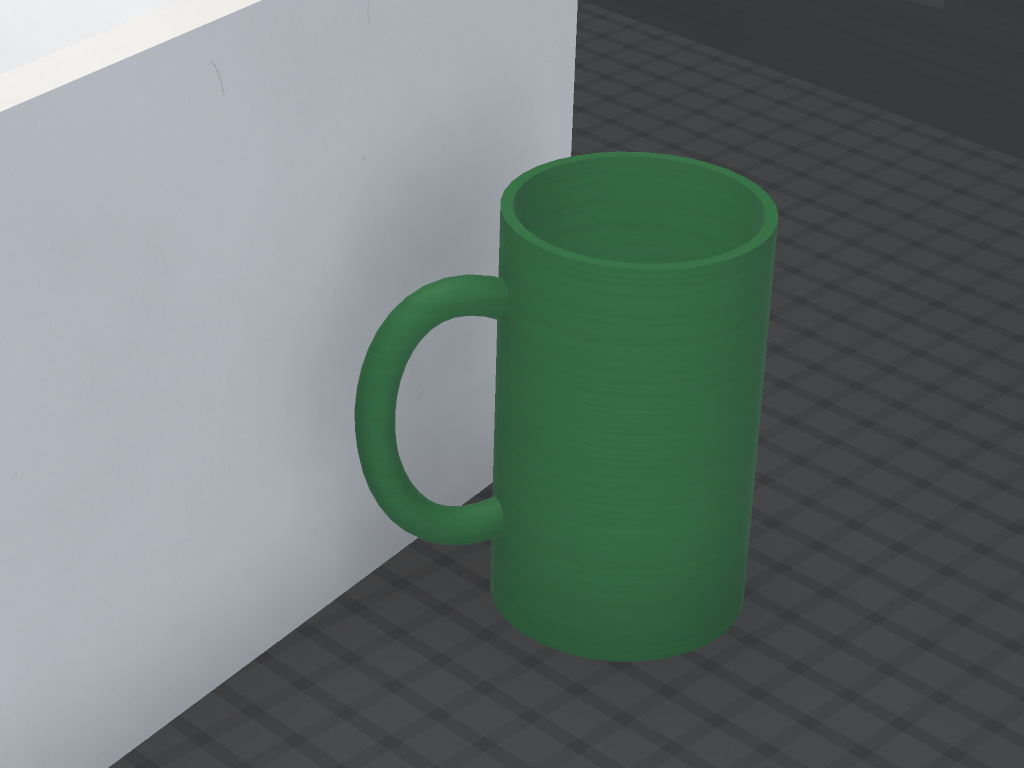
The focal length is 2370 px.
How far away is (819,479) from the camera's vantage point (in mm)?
674

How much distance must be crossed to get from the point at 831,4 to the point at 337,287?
0.47 m

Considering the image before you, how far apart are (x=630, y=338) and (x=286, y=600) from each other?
0.12m

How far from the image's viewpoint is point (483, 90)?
0.60 meters

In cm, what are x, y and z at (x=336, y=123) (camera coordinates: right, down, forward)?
(-4.1, -6.1, 55.3)

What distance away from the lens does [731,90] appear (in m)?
0.93

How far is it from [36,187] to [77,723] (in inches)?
5.23

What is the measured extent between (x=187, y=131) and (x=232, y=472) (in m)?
0.09

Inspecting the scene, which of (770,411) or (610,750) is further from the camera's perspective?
(770,411)

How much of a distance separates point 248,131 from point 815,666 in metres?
0.20

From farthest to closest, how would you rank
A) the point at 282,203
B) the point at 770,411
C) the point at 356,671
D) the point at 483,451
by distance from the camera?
the point at 770,411 > the point at 483,451 > the point at 356,671 > the point at 282,203

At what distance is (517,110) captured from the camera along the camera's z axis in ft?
2.03

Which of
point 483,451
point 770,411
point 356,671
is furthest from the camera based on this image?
point 770,411

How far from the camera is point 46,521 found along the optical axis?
0.51 m

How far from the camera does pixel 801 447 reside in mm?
690

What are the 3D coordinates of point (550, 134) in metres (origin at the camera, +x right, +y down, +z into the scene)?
(0.010, -0.067, 0.637)

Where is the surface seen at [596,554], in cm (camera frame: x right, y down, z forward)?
(2.1, 4.2, 58.0)

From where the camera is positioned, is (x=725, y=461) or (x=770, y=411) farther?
(x=770, y=411)

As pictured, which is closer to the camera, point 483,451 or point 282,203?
point 282,203

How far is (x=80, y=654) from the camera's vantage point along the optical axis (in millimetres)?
531

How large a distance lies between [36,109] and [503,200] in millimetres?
140

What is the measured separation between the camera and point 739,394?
57.1 centimetres

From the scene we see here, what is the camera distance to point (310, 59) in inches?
21.13
